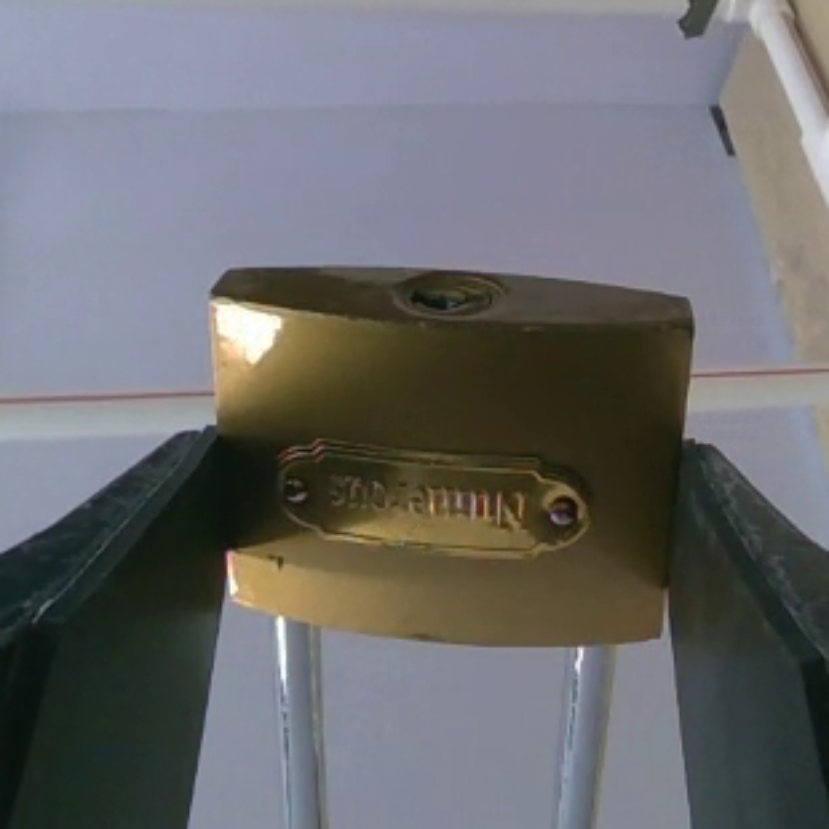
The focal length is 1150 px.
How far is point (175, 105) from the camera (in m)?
1.030
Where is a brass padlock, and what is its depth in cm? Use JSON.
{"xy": [450, 407], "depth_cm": 13.2}
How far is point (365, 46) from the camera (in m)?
1.008
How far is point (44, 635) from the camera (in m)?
0.085
